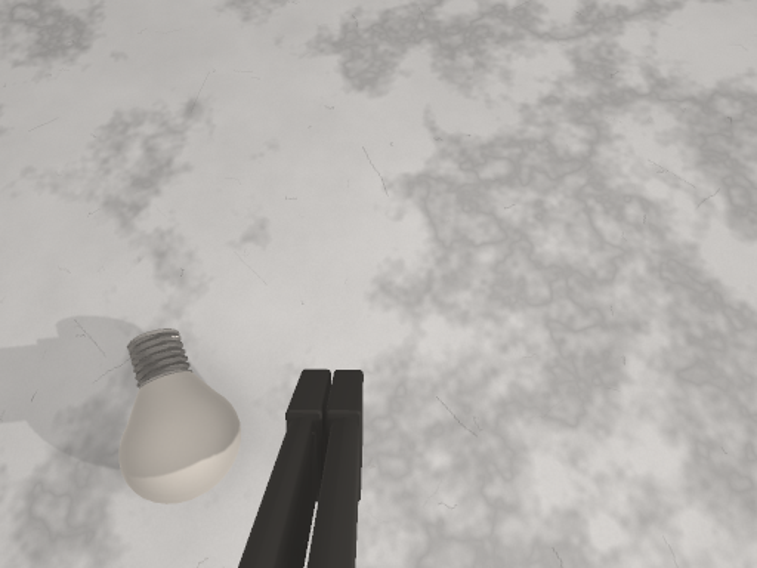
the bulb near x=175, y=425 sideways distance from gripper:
left: 4.6 cm
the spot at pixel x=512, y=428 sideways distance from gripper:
right: 6.2 cm
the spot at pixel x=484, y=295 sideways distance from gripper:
right: 5.7 cm
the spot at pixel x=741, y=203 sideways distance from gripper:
right: 17.1 cm
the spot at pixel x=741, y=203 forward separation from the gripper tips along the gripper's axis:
6.6 cm
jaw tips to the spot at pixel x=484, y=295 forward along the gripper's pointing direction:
5.0 cm
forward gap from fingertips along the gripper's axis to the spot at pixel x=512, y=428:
2.3 cm
